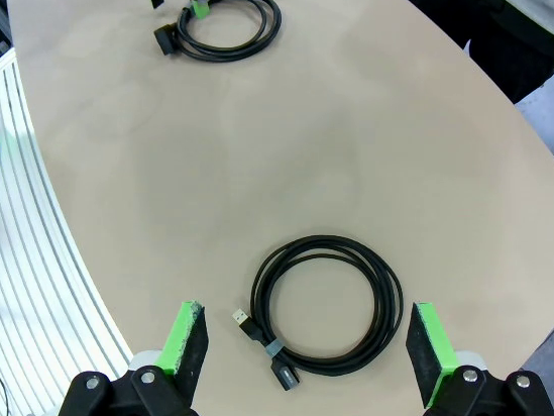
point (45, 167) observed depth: 434 mm
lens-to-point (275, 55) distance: 469 mm
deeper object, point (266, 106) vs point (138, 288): point (266, 106)
